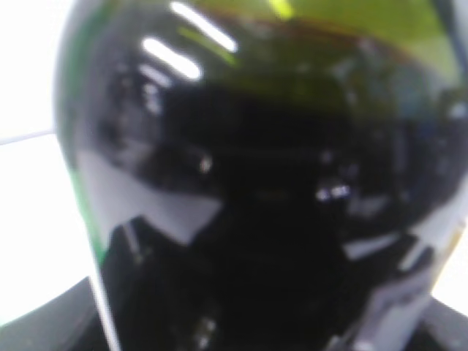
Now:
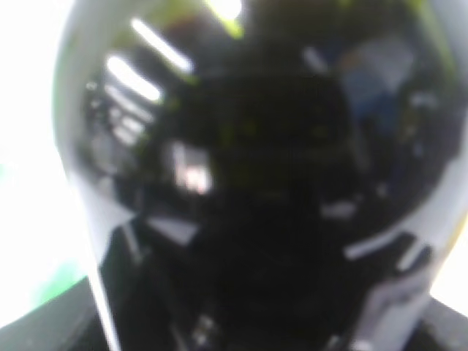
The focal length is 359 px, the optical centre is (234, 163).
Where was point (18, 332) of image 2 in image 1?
on the gripper
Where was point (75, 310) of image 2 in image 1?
on the gripper
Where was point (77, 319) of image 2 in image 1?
on the gripper
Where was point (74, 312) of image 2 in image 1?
on the gripper
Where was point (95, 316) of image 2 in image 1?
on the gripper
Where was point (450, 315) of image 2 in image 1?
on the gripper
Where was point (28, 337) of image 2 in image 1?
on the gripper
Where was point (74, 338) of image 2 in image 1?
on the gripper
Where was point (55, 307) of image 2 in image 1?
on the gripper
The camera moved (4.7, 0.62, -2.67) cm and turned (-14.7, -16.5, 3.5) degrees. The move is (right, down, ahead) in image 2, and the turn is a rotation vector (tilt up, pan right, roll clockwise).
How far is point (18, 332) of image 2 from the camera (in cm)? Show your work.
Same point in image 1: it moves with the camera, so can't triangulate
Estimated depth ≈ 6.6 cm
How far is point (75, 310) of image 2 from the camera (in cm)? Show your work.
Same point in image 1: it moves with the camera, so can't triangulate
Estimated depth ≈ 7.5 cm
